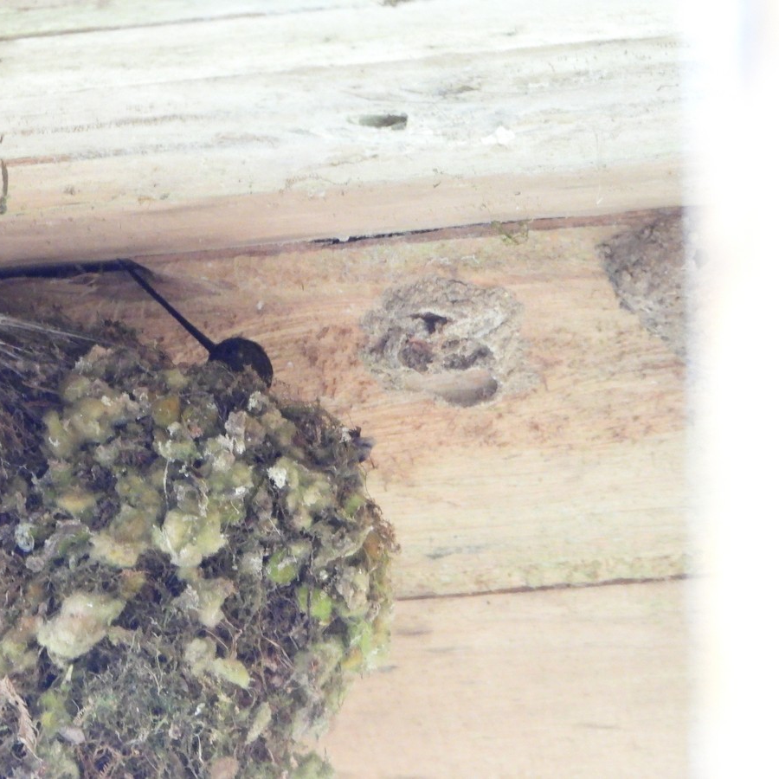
Prompt: Which of the two, the spot at pixel column 645, row 67 or the thin black protrusion at pixel column 216, row 351, is further from the camera?
A: the spot at pixel column 645, row 67
B: the thin black protrusion at pixel column 216, row 351
Response: B

Prompt: Please estimate how far the spot at pixel column 645, row 67 lies from the thin black protrusion at pixel column 216, row 351.
A: 0.163 metres
B: 0.108 metres
C: 0.047 metres
D: 0.071 metres
Response: A

Prompt: How far does the camera sit from the spot at pixel column 723, row 658?
A: 0.533 metres
B: 0.996 metres
Response: A

